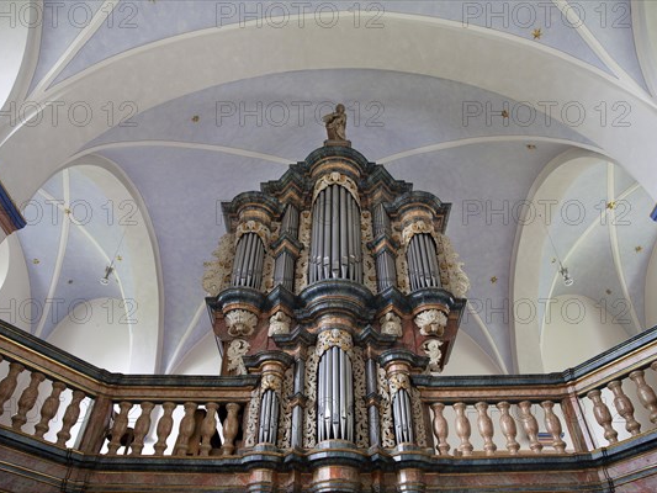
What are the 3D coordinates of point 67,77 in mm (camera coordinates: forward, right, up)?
(8428, -3756, 2437)

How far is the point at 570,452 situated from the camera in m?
5.34

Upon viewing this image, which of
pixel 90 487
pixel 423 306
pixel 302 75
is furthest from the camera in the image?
pixel 302 75

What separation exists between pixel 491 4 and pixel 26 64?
690 cm

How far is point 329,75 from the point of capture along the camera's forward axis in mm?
10587

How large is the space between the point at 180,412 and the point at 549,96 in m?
8.46

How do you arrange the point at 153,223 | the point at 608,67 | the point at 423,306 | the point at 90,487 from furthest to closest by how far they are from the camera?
the point at 153,223 > the point at 608,67 > the point at 423,306 > the point at 90,487

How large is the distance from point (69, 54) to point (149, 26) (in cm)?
127

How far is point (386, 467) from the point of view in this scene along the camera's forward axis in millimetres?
5185

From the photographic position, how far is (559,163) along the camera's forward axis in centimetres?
1086

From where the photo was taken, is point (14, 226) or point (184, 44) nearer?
point (14, 226)

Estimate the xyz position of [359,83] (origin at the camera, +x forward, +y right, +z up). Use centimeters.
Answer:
(1075, 57, 302)

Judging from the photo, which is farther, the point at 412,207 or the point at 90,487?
the point at 412,207

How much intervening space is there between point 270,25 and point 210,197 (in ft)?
13.6

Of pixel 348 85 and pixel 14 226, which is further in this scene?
pixel 348 85

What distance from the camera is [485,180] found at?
1191 centimetres

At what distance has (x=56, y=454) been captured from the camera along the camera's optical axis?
16.6 feet

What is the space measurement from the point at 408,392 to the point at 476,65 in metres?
6.11

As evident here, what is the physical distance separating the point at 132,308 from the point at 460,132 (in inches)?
316

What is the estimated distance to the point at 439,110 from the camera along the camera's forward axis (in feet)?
35.8

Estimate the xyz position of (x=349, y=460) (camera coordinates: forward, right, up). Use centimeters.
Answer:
(501, 18, -184)

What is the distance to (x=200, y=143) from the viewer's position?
1126 centimetres

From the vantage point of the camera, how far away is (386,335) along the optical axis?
640 centimetres
